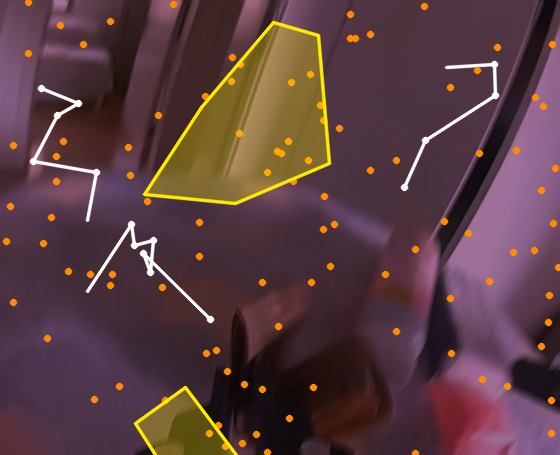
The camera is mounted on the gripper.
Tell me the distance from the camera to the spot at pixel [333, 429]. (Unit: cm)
about 12.1 centimetres

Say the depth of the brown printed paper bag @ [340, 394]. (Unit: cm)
about 12.3 centimetres

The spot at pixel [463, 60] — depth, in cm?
about 65.2 centimetres

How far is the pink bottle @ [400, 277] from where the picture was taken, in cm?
about 24.4 centimetres

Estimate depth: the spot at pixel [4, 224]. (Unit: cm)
about 19.8 centimetres

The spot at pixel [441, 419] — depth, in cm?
about 19.0 centimetres

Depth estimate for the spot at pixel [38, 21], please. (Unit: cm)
about 144.8 centimetres

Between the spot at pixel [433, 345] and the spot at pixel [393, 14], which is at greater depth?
the spot at pixel [393, 14]

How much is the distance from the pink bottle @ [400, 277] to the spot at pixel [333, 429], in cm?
about 14.4 centimetres

